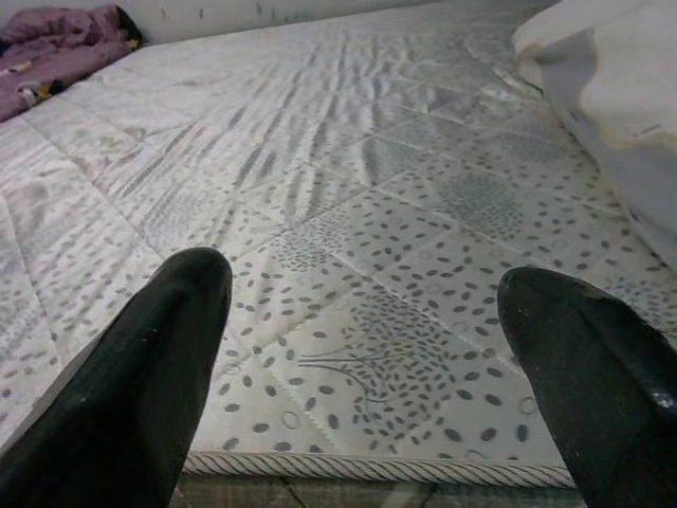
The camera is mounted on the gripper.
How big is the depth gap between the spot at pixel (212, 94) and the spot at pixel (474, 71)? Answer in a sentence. It's 111 millimeters farther away.
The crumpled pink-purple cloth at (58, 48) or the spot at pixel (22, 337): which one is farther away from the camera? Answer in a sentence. The more distant is the crumpled pink-purple cloth at (58, 48).
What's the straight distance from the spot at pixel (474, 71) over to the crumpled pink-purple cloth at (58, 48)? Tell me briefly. Estimated: 1304 millimeters.
